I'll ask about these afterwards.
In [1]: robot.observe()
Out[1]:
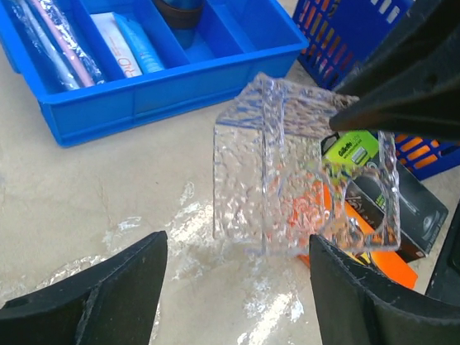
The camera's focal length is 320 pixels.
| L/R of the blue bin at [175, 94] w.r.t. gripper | left |
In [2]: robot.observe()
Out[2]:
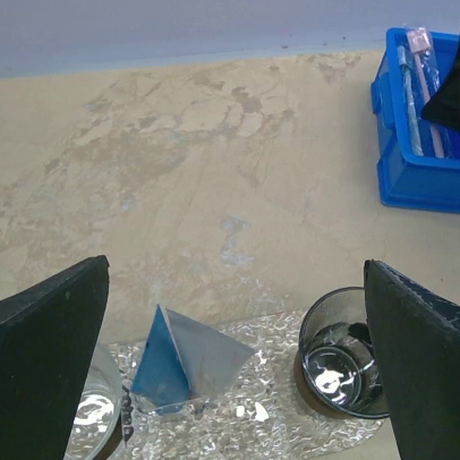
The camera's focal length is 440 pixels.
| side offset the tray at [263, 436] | right 12 mm |
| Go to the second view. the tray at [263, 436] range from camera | 346 mm |
